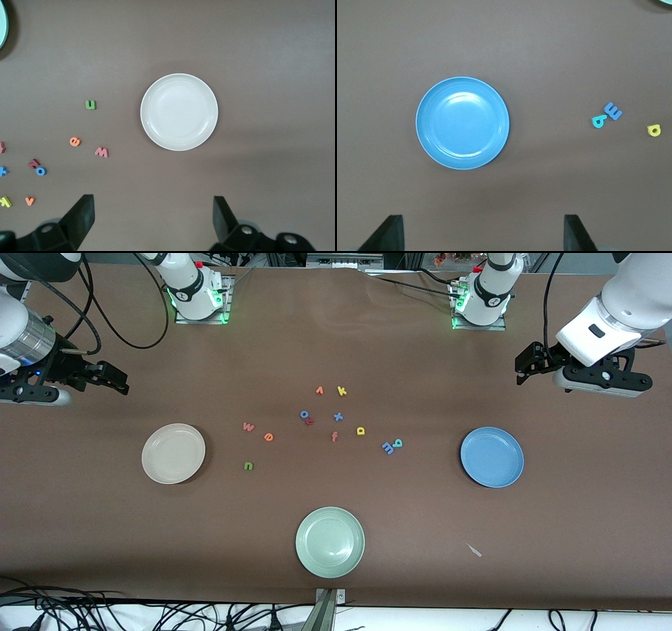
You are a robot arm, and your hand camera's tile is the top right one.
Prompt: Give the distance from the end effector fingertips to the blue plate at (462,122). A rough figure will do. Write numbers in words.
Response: Four hundred thirty-seven millimetres.

